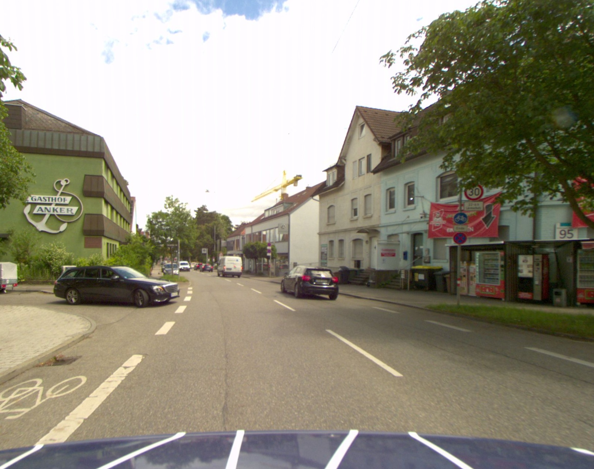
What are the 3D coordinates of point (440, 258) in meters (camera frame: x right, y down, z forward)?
(7.45, 1.41, 19.52)

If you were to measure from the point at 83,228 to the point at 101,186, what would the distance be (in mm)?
3385

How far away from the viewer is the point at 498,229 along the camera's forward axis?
16.4 m

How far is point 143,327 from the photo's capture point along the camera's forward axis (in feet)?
26.6

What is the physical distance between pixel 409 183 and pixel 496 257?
7685 mm

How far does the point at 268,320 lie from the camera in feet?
30.2

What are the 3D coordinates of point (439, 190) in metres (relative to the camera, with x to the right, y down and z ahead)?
(7.33, -2.26, 19.81)

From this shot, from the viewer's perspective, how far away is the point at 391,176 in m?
23.3

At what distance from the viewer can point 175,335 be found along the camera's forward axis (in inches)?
286

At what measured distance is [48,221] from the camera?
843 inches

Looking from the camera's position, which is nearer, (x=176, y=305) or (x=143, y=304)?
(x=143, y=304)

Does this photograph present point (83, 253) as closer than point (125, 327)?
No

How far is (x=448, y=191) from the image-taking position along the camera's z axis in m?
20.1

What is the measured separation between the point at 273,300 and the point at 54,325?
26.6 ft

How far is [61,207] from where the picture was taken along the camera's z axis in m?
21.8

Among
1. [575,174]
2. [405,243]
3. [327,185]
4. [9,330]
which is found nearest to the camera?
[9,330]

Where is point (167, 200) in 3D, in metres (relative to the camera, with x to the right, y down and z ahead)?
(-11.19, -2.90, 27.54)

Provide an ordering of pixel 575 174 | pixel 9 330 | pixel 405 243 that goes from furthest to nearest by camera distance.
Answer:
pixel 405 243, pixel 575 174, pixel 9 330

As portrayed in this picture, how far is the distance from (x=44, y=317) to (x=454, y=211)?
60.9ft

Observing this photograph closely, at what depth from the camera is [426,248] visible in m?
20.2

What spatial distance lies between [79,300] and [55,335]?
4.50 m

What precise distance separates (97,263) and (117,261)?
173 cm

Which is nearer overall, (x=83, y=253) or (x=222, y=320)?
(x=222, y=320)
